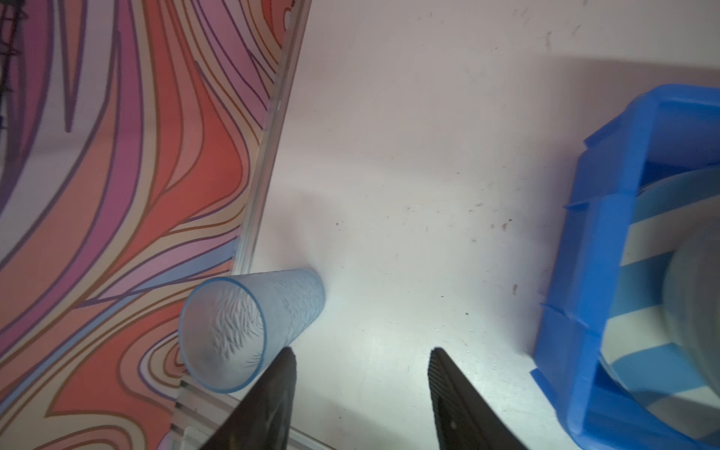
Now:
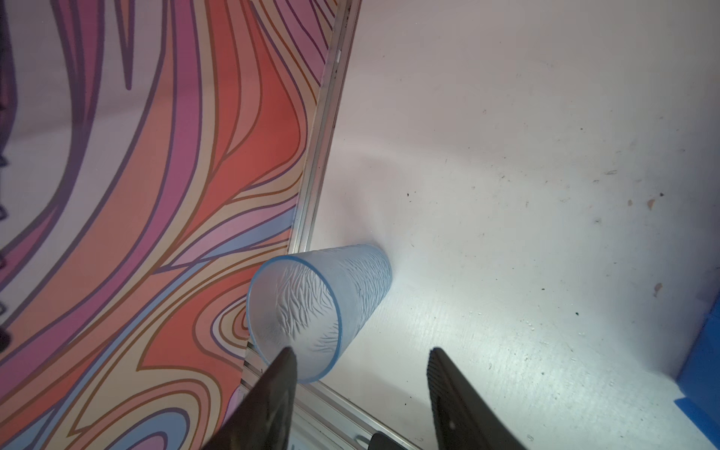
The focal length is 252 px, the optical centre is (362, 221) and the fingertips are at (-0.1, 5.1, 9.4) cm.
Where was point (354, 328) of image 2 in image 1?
[280, 341]
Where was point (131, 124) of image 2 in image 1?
[67, 162]
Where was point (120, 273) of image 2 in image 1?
[37, 308]
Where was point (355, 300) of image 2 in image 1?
[281, 314]
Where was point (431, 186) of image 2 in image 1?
[356, 217]
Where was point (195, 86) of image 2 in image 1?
[137, 129]
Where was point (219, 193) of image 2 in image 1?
[156, 225]
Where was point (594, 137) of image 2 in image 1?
[467, 179]
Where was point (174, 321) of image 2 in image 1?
[96, 358]
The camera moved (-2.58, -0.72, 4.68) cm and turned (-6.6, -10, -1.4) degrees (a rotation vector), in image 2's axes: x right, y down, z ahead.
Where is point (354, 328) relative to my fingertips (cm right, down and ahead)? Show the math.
Same point in image 1: (280, 341)
Lens distortion: small
Corrected for the turn = (280, 341) rotated by (6.6, 10, 1.4) degrees = (327, 302)
Parallax in x = 327 − 354 = -27 px
Pixels from centre = 327 − 362 = -35 px
Depth = (focal length × move right − pixels from centre × move ahead) / parallax = (252 × (-2.58) − (-35) × 4.68) / (-27) = (-650.16 − (-163.8)) / (-27) = -486.36 / (-27) = 18.0 cm
Right of the camera ≈ -0.6 cm
Down from the camera ≈ 7.2 cm
Offset = (right, down, depth) − fingertips = (-0.6, 7.2, 18.0) − (-0.1, 5.1, 9.4) = (-0.5, 2.1, 8.6) cm
Is that point where the fingertips would close? no
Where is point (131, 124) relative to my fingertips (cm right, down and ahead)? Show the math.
Same point in image 1: (67, 162)
Lens distortion: small
Corrected for the turn = (67, 162) rotated by (6.6, 10, 1.4) degrees = (149, 137)
Parallax in x = 149 − 131 = 18 px
Pixels from centre = 149 − 362 = -213 px
Depth = (focal length × move right − pixels from centre × move ahead) / parallax = (252 × (-2.58) − (-213) × 4.68) / 18 = (-650.16 − (-996.84)) / 18 = 346.68 / 18 = 19.3 cm
Right of the camera ≈ -17.8 cm
Down from the camera ≈ -6.9 cm
Offset = (right, down, depth) − fingertips = (-17.8, -6.9, 19.3) − (-0.1, 5.1, 9.4) = (-17.7, -12.0, 9.9) cm
Is that point where the fingertips would close? no
